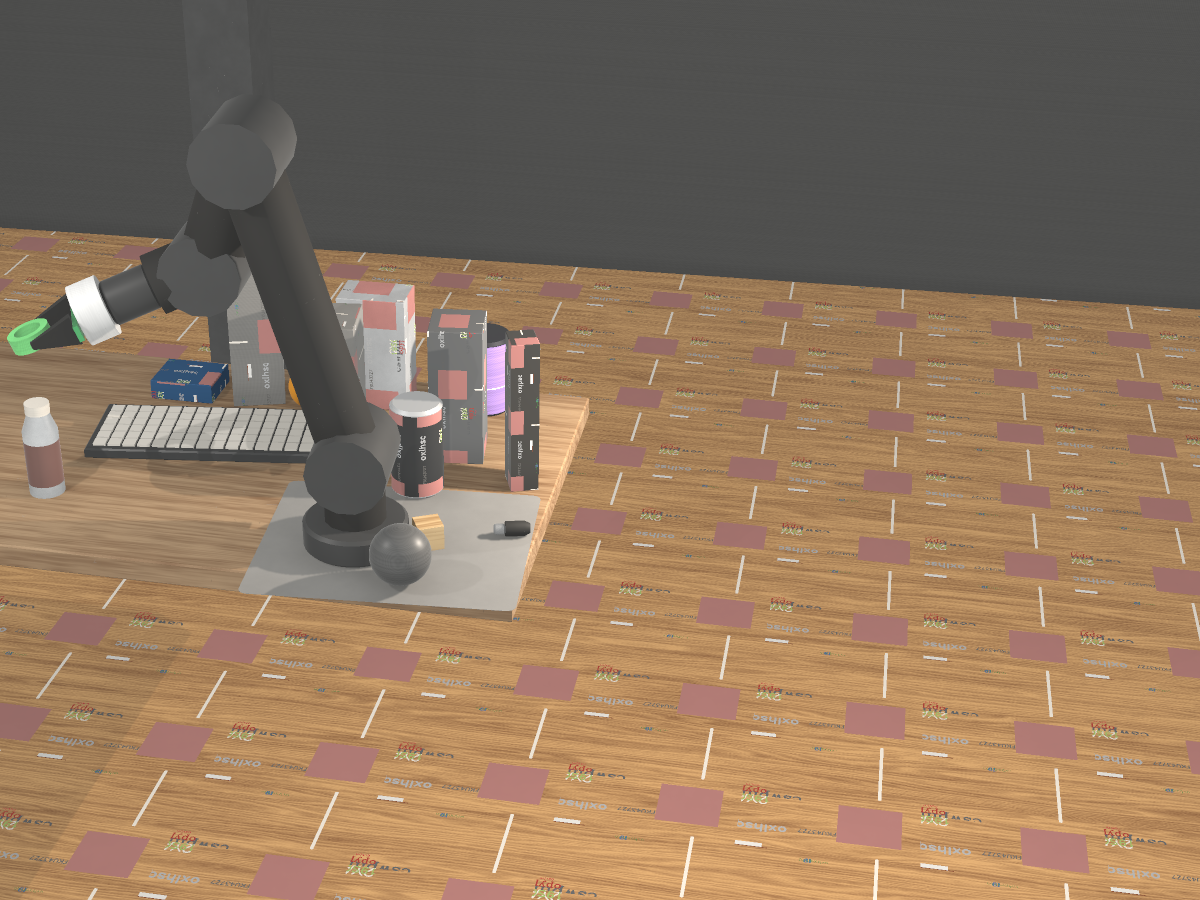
What distance separates the keyboard seen at column 201, row 434 from the camera?
=> 2.42 m
What distance separates the can seen at column 418, row 445 from the camera?
=> 2.28 m
What distance separates the box seen at column 190, row 381 from the camera?
=> 2.54 m
What distance separates pixel column 895, row 635 from the camera?
=> 3.62 m
What distance separates pixel column 672, row 265 from the camera?
=> 5.20 m
What distance separates pixel column 335, row 549 from the camera?
=> 2.16 m
The plug seen at column 512, row 528: more than 1.3 m from the lens or not?
=> Yes
Which one's nearer, pixel column 222, row 345 or pixel column 442, row 128?
=> Pixel column 222, row 345
